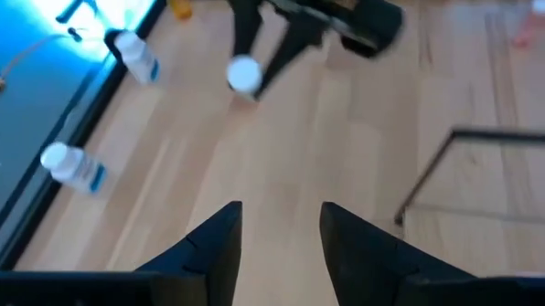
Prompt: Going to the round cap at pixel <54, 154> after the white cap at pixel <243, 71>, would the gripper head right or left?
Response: left

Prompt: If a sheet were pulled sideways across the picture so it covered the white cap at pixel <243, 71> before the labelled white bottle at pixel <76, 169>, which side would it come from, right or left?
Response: right

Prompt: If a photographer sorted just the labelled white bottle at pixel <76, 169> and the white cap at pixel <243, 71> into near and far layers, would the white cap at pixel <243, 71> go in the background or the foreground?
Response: the foreground

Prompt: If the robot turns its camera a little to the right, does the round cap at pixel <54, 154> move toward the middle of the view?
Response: no

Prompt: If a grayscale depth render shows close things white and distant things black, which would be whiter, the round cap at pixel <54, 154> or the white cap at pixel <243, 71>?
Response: the white cap

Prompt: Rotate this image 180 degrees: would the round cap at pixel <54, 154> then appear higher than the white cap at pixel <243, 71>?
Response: yes

